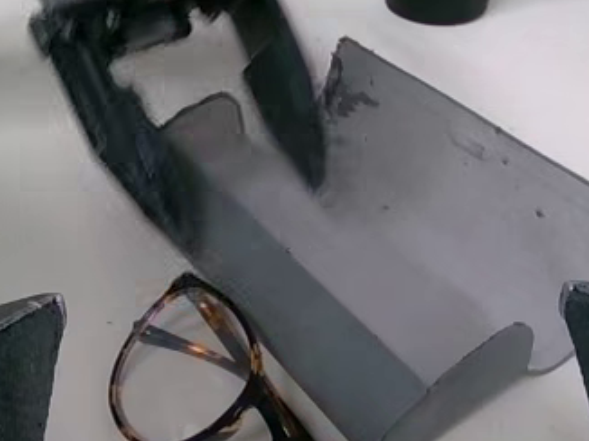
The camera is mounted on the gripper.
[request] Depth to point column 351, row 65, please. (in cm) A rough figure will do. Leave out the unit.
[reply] 29
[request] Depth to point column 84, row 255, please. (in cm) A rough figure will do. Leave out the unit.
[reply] 25
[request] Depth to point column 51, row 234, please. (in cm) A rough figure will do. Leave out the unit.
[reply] 26
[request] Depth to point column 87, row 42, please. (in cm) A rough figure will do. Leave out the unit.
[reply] 23
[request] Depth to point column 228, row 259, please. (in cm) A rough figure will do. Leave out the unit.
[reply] 22
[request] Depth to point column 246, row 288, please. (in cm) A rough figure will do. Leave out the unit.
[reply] 21
